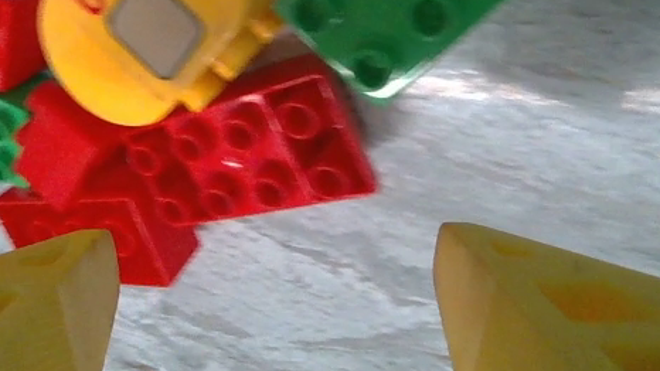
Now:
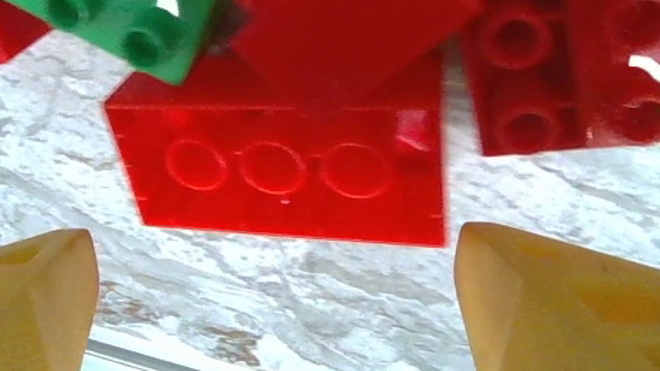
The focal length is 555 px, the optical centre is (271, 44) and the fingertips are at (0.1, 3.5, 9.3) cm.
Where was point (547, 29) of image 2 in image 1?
[154, 154]
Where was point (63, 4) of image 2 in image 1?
out of view
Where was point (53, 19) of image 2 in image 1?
out of view
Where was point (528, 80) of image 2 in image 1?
[158, 181]
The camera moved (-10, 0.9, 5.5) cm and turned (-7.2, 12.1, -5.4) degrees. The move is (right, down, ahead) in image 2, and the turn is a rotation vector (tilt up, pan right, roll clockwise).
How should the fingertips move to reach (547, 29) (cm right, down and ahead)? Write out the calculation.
Match in image 1: (154, 154)
Lens distortion: small
Corrected for the turn = (154, 154) rotated by (7.2, -12.1, 5.4) degrees = (20, 70)
Disparity in x = 20 - 547 = -527 px
Pixels from centre = 20 - 271 = -251 px
Depth = (focal length × move right - pixels from centre × move ahead) / disparity = (555 × (-10) - (-251) × 5.5) / (-527) = (-5550 - (-1380.5)) / (-527) = -4169.5 / (-527) = 7.9 cm
Right of the camera = (x - centre x) × depth / focal length = (547 - 271) × 7.9 / 555 = 3.9 cm
Down from the camera = (y - centre y) × depth / focal length = (29 - 44) × 7.9 / 555 = -0.2 cm
Offset = (right, down, depth) - fingertips = (3.9, -0.2, 7.9) - (0.1, 3.5, 9.3) = (3.8, -3.7, -1.4) cm
Between the fingers? no
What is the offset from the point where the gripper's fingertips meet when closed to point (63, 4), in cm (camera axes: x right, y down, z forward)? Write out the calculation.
Match in image 1: out of view, so can't triangulate
Depth ≈ 10.2 cm
Right of the camera = (x - centre x) × depth / focal length = (63 - 271) × 10.2 / 555 = -3.8 cm
Down from the camera = (y - centre y) × depth / focal length = (4 - 44) × 10.2 / 555 = -0.7 cm
Offset = (right, down, depth) - fingertips = (-3.8, -0.7, 10.2) - (0.1, 3.5, 9.3) = (-3.9, -4.2, 0.9) cm
Between the fingers? no
